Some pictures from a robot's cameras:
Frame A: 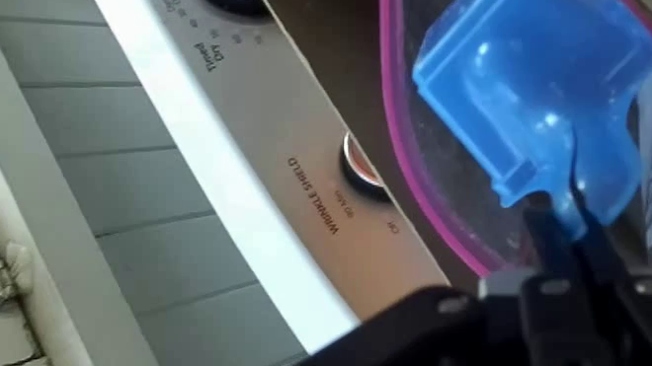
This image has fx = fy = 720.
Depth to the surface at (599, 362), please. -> 0.095 meters
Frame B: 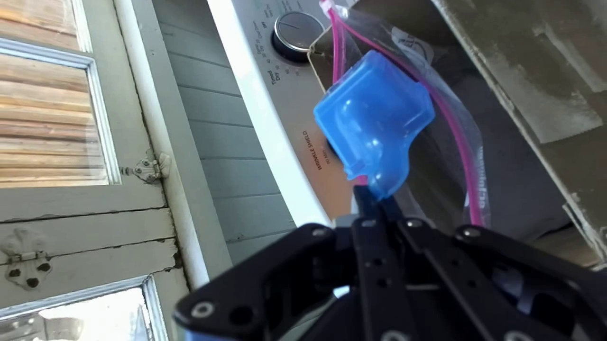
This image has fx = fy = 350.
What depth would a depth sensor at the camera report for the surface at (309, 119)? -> 0.410 meters
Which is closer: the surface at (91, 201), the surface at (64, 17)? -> the surface at (91, 201)
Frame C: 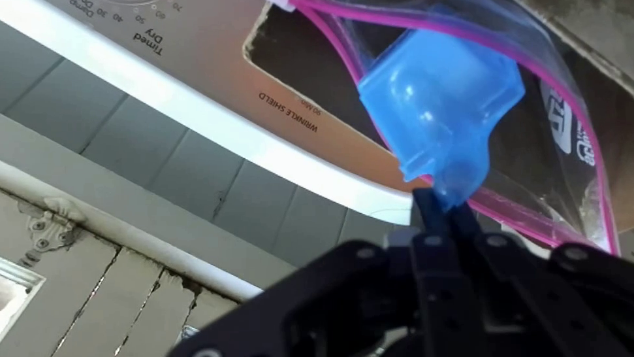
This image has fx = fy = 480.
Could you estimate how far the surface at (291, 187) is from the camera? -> 0.687 meters
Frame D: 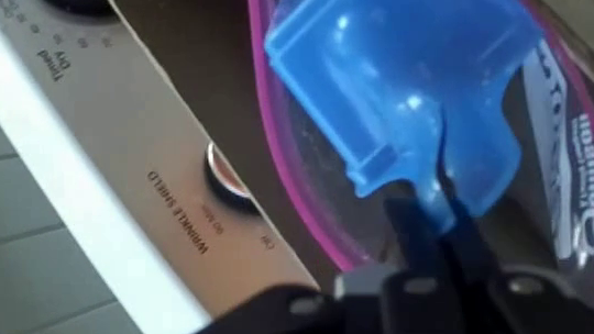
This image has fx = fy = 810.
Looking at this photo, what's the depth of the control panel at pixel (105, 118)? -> 0.414 meters
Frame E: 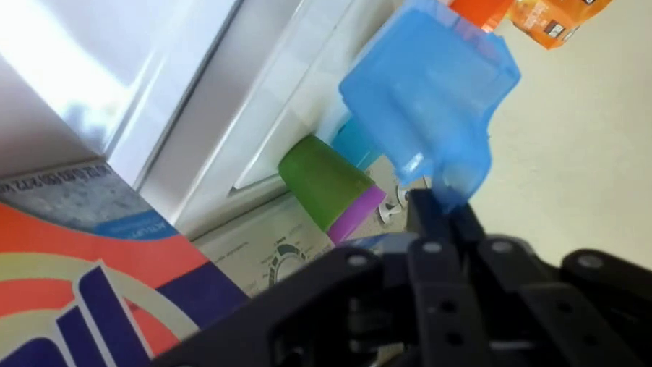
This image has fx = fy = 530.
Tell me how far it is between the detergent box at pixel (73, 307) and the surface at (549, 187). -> 0.945 meters
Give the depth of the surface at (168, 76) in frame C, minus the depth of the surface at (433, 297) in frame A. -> 0.221 meters
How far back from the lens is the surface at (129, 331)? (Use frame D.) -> 0.695 meters
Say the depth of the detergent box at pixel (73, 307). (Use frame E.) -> 0.203 meters
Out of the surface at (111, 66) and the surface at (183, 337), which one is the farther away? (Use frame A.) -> the surface at (111, 66)
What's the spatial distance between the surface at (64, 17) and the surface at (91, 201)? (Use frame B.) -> 0.376 meters
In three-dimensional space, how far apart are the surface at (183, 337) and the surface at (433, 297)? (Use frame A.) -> 0.553 meters
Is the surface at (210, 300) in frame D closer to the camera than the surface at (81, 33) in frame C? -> nope
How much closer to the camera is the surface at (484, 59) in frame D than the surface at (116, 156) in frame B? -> 0.378 meters
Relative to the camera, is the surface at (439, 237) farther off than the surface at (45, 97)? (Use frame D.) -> nope
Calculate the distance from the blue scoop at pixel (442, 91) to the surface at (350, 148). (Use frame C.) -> 0.223 meters
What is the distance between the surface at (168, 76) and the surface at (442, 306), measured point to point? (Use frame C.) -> 0.295 meters
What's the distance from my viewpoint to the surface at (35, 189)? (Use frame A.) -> 0.589 meters
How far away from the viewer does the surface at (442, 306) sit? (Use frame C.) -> 0.093 meters
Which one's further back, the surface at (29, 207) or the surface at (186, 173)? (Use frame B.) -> the surface at (186, 173)
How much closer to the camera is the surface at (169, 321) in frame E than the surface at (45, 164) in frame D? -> 0.199 meters
